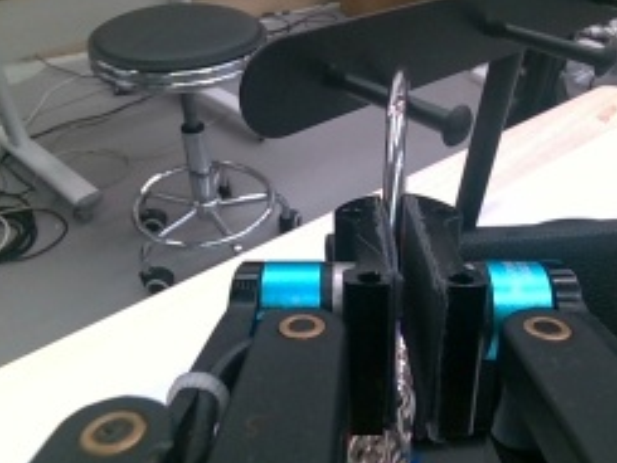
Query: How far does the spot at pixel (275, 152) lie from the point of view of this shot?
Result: Approx. 1.62 meters.
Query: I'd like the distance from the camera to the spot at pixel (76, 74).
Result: Approx. 2.07 meters.
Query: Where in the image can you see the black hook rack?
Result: (467, 33)
